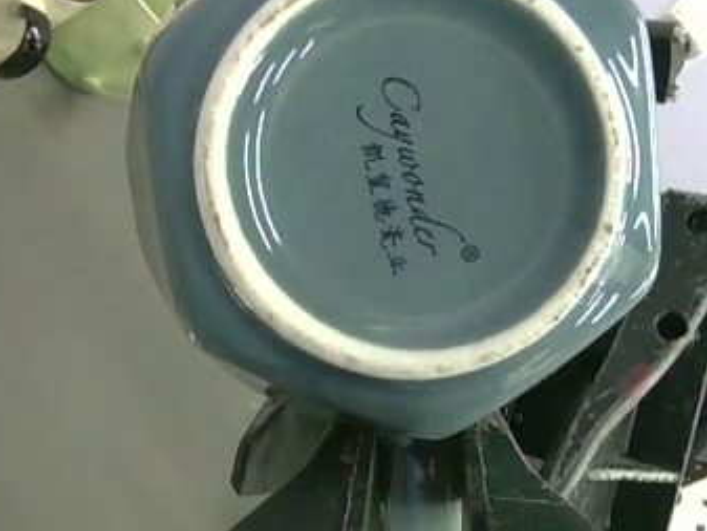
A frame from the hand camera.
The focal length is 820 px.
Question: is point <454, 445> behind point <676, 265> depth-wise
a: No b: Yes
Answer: a

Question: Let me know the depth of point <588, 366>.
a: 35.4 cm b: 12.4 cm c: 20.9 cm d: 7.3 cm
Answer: c

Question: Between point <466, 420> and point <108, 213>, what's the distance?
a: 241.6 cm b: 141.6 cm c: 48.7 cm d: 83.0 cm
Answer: c

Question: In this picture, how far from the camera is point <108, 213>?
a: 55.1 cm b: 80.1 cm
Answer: a

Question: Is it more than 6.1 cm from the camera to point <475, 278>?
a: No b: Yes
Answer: b

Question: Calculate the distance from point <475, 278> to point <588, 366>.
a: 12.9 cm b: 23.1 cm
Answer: a

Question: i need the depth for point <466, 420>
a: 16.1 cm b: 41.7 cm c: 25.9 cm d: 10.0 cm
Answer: d

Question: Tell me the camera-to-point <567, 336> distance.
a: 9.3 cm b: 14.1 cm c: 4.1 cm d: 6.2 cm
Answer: a

